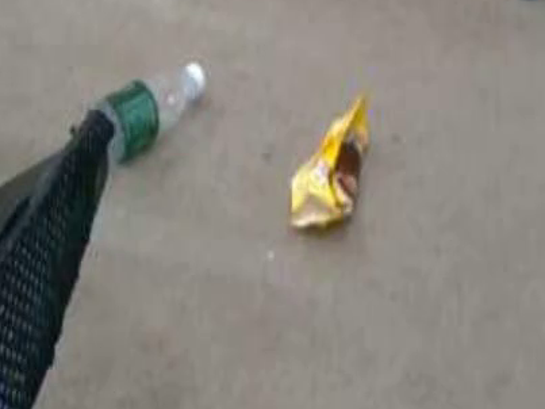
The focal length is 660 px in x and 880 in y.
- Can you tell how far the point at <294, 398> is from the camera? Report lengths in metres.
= 0.593
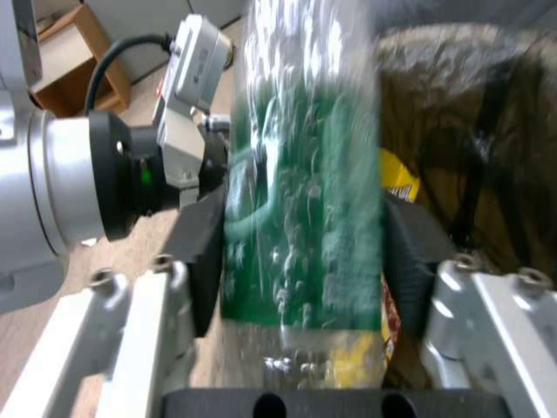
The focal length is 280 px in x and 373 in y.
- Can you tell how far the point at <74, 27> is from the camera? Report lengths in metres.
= 1.150
